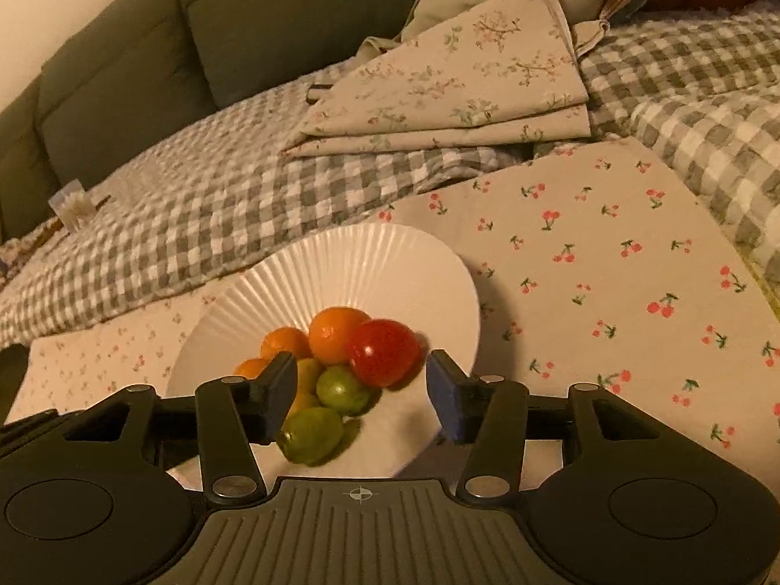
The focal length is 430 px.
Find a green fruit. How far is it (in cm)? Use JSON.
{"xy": [311, 432], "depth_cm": 20.3}
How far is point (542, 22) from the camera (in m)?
0.379
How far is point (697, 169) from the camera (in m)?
0.213
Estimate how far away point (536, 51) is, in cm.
37.5
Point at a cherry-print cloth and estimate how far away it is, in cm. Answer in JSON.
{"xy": [607, 278], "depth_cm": 22.0}
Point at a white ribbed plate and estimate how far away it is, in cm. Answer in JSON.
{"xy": [388, 270], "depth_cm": 28.9}
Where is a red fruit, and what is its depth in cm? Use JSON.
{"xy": [382, 348], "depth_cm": 22.0}
